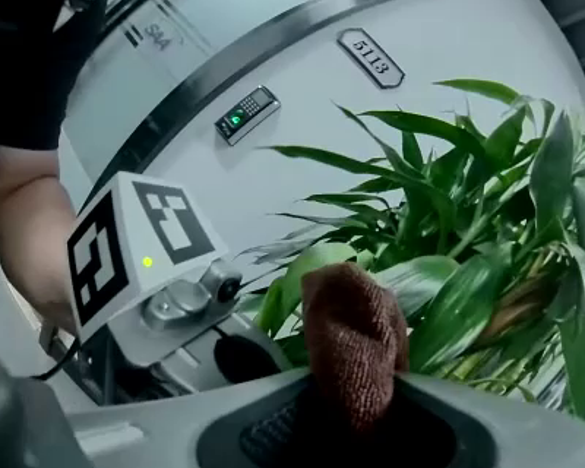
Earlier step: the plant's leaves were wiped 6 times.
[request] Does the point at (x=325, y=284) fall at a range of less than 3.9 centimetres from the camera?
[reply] No.
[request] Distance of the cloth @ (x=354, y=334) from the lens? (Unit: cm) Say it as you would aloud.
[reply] Eight centimetres.
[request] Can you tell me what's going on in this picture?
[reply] A gripper device is in front of a leafy green plant with a brown cloth at its jaws, while a person's arm is at the left and a white wall with a number plate and a keypad is behind.
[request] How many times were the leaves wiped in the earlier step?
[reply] The leaves were wiped 6 times.
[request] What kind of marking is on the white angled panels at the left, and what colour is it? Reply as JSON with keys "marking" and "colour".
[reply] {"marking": "square blocky fiducial-style pattern", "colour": "black"}
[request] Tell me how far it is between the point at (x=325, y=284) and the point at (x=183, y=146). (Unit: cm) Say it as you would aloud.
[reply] Seventy-four centimetres.
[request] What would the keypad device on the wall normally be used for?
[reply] Controlling door access
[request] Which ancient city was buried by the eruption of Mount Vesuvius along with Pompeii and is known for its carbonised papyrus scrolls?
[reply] It was Herculaneum, buried in AD 79.
